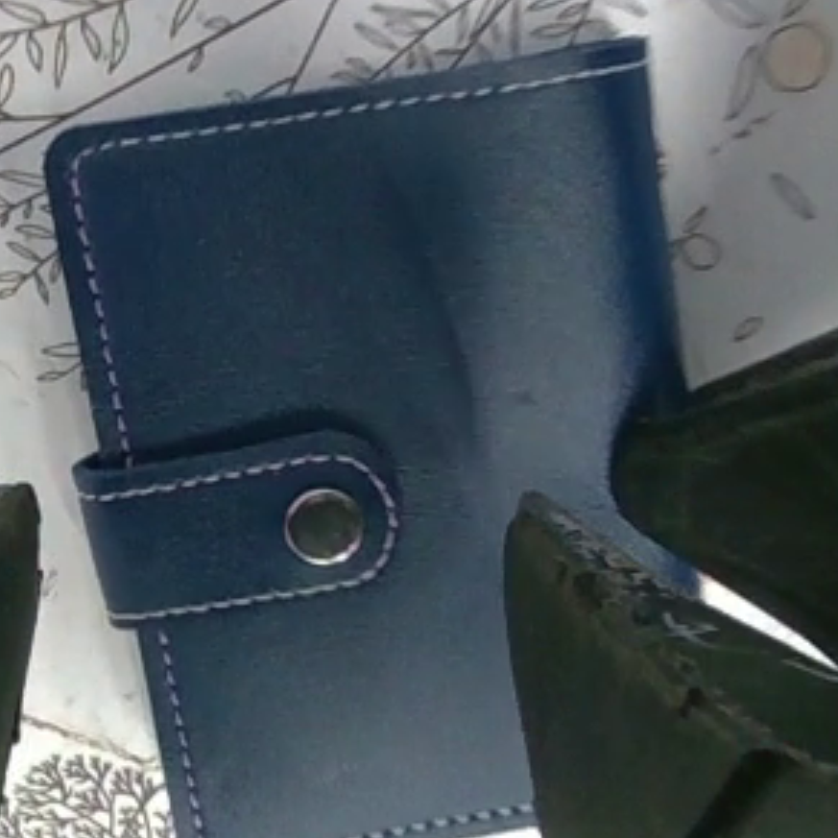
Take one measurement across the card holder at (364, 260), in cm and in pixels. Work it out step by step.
Real span ≈ 6.8 cm
Edges: (84, 520), (613, 434)
Span in pixels = √((613 − 84)² + (520 − 434)²) = 536 px
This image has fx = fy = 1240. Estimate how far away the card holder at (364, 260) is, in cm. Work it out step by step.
Depth = focal length × real span ÷ span in pixels = 1240 × 6.8 ÷ 536 = 15.7 cm
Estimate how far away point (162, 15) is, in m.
0.157
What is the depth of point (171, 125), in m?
0.146
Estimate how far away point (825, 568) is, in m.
0.140
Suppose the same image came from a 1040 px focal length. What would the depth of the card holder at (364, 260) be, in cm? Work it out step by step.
Depth = focal length × real span ÷ span in pixels = 1040 × 6.8 ÷ 536 = 13.2 cm
